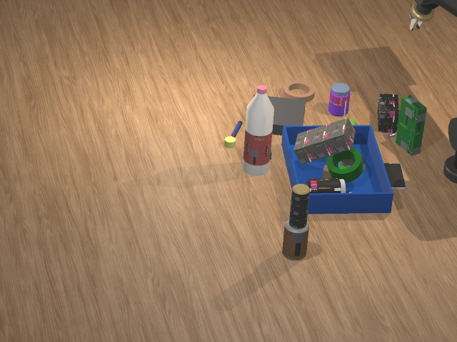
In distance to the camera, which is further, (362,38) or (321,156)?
(362,38)

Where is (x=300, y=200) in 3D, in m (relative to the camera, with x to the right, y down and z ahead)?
(0.211, 0.087, 4.460)

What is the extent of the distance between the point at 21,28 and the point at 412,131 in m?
1.569

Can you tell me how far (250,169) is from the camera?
16.177 ft

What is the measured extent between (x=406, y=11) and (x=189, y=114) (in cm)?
117.3

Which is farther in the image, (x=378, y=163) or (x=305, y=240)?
(x=378, y=163)

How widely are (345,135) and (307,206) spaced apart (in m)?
0.429

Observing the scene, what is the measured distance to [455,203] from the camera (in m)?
4.870

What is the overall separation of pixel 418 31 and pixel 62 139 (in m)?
1.547

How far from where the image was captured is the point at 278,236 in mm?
4674

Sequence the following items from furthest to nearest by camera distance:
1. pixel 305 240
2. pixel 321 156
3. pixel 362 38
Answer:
pixel 362 38 > pixel 321 156 > pixel 305 240

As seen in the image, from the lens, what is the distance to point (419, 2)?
5045 millimetres

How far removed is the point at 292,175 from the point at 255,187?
126 millimetres

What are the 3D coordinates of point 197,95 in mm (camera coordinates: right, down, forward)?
(-109, -268, 5336)

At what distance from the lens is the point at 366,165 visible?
5.018 m

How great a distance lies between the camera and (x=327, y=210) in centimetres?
477.8

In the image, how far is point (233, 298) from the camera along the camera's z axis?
441.0cm

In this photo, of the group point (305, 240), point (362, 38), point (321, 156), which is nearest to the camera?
point (305, 240)

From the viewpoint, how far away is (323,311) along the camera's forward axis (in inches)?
172.68

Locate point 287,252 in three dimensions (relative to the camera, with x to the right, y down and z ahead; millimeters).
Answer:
(178, 247, 4567)

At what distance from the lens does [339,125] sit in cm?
488.4

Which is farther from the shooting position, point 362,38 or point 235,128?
point 362,38

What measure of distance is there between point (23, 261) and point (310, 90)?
1.356 metres
